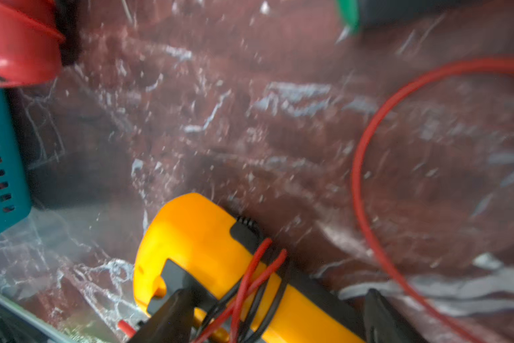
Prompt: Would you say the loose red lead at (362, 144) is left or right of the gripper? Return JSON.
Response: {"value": "right"}

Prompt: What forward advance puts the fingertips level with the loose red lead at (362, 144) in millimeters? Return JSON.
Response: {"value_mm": 26}

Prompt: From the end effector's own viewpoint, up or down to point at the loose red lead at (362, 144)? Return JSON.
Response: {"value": "up"}

